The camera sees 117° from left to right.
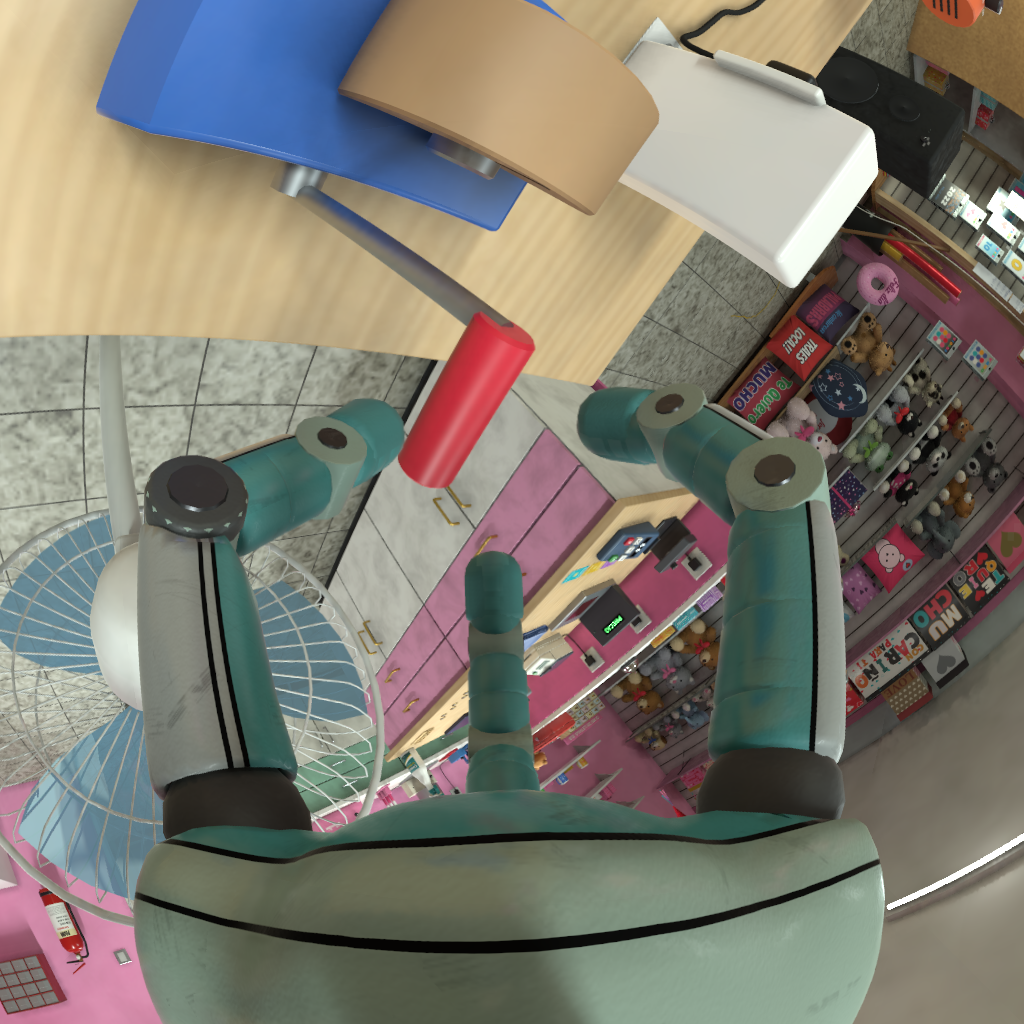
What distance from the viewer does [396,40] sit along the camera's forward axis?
0.346 feet

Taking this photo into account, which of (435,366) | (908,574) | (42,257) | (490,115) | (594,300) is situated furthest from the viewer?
(908,574)

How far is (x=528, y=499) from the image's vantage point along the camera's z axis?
1.37 metres

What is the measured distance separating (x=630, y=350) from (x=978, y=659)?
3.72 meters

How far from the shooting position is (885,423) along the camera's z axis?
2.93m

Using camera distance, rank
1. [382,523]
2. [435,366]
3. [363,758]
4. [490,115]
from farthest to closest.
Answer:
[363,758]
[382,523]
[435,366]
[490,115]

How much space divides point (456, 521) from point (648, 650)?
3.72 m

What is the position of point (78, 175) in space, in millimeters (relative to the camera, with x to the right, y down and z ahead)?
(-223, -173, 144)

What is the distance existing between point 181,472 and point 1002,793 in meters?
3.27

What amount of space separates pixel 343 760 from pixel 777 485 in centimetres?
316.4

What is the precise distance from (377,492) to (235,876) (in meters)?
1.88

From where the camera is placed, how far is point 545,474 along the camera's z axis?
52.09 inches

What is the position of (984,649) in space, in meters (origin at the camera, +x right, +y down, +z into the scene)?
(3.752, 1.092, 2.596)

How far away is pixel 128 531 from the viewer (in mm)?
357

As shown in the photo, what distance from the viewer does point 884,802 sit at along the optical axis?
2339mm

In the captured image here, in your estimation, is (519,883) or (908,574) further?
(908,574)

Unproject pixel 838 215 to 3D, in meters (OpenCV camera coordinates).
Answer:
(0.209, -0.190, 0.233)

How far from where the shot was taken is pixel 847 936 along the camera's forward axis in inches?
1.05

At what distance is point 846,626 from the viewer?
341.0cm

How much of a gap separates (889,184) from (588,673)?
3679 millimetres

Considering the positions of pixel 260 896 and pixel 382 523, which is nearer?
pixel 260 896

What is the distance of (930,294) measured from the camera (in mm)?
2445
